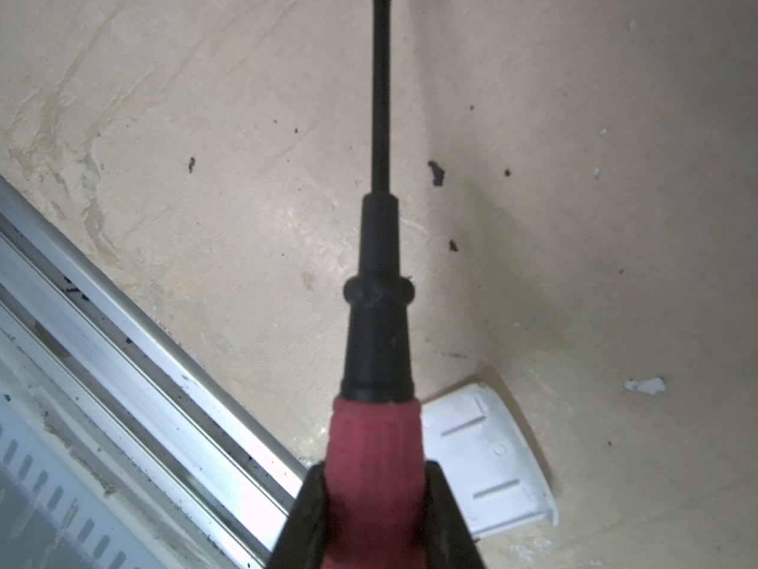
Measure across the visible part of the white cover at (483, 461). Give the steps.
True size ≈ 5.0 cm
Edges: (447, 394), (518, 526)
Size in pixels = √((518 − 447)² + (526 − 394)²) = 150 px
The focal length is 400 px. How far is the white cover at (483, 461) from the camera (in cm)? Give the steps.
Distance from the camera = focal length × true size ÷ size in pixels = 400 × 5.0 ÷ 150 = 13.3 cm
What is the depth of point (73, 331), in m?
0.19
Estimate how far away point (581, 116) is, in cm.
11.5
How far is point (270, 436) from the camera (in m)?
0.17
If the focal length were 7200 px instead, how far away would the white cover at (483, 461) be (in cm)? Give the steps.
Distance from the camera = focal length × true size ÷ size in pixels = 7200 × 5.0 ÷ 150 = 240.0 cm
